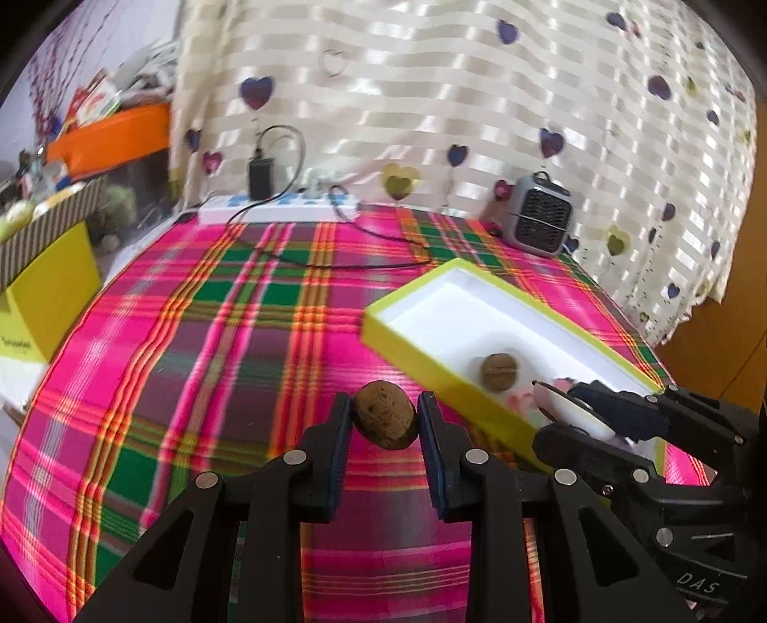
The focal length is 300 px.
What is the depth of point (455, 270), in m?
0.317
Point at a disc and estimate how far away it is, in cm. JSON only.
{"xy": [569, 410], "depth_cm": 9.9}
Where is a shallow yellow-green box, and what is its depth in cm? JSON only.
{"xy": [411, 362], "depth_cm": 21.0}
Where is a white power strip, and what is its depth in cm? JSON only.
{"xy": [277, 209], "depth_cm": 40.1}
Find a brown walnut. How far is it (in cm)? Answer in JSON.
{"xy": [384, 420], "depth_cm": 10.5}
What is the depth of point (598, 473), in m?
0.076
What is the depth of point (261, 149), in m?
0.376
